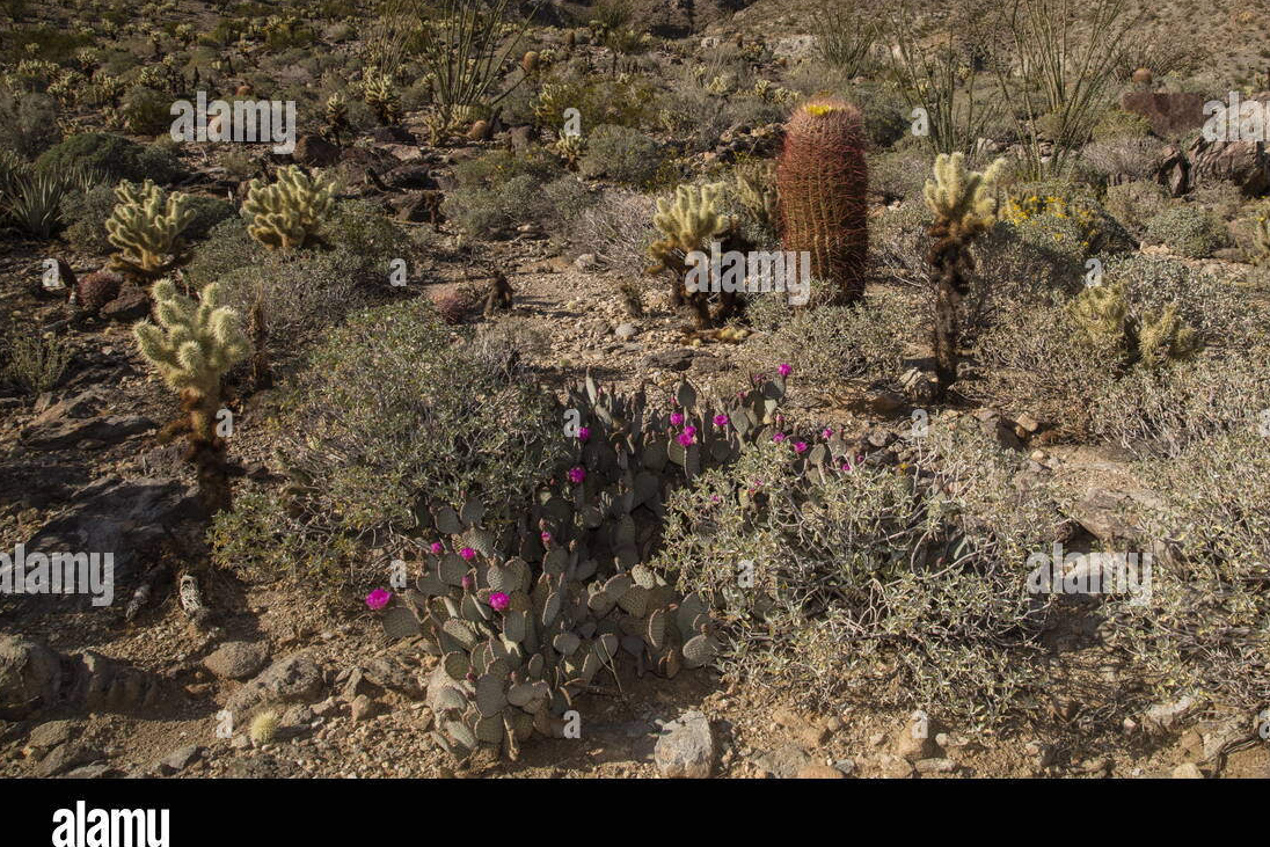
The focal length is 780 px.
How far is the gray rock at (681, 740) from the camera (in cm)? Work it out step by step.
Opposite edges: (691, 710), (691, 778)
Physical size ≈ 23.2 cm
Size in the image = 778 − 710 = 68 px
Distance = focal length × physical size / size in the image = 780 × 23.2 / 68 = 266.1 cm
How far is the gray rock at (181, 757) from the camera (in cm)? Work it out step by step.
Opposite edges: (158, 768), (204, 748)
Physical size ≈ 16.9 cm
Size in the image = √((204 − 158)² + (768 − 748)²) = 50 px
Distance = focal length × physical size / size in the image = 780 × 16.9 / 50 = 263.6 cm
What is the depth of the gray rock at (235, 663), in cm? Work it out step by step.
Opposite edges: (202, 660), (268, 660)
Physical size ≈ 26.6 cm
Size in the image = 268 − 202 = 66 px
Distance = focal length × physical size / size in the image = 780 × 26.6 / 66 = 314.4 cm
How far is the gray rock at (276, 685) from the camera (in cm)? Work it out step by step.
Opposite edges: (226, 704), (326, 681)
Physical size ≈ 38.8 cm
Size in the image = √((326 − 226)² + (704 − 681)²) = 103 px
Distance = focal length × physical size / size in the image = 780 × 38.8 / 103 = 293.8 cm
